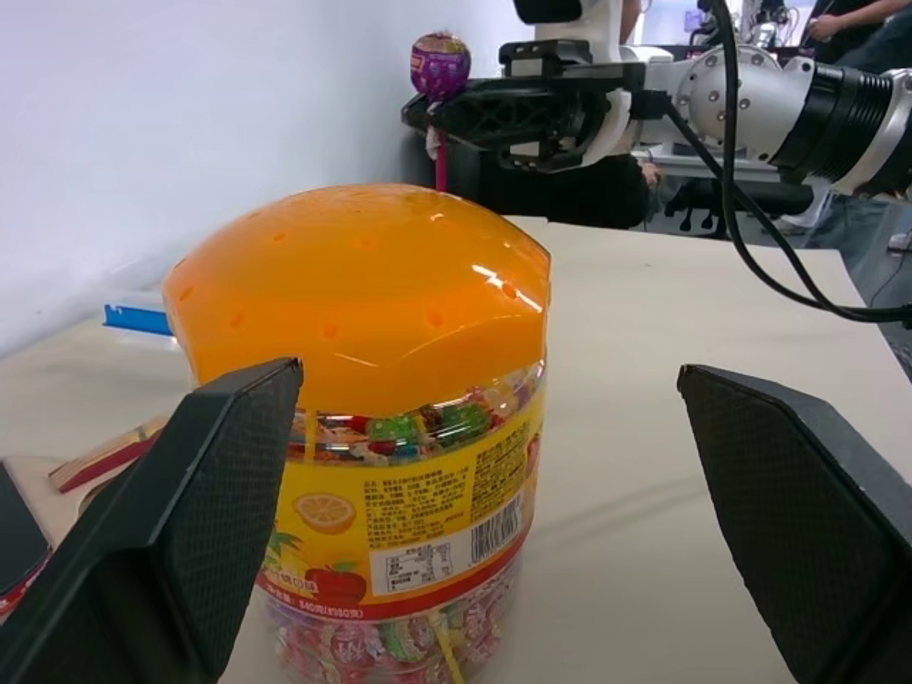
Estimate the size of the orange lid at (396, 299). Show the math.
Physical span ≈ 11.7 cm
Edges: (166, 299), (547, 299)
Span in the image = 547 − 166 = 381 px
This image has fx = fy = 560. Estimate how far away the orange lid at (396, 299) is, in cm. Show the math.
Depth = focal length × physical span / span in the image = 560 × 11.7 / 381 = 17.2 cm
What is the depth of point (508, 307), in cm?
16.2
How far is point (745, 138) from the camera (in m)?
0.30
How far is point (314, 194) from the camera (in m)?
0.21
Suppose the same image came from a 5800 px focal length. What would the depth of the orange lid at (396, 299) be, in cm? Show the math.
Depth = focal length × physical span / span in the image = 5800 × 11.7 / 381 = 178.1 cm
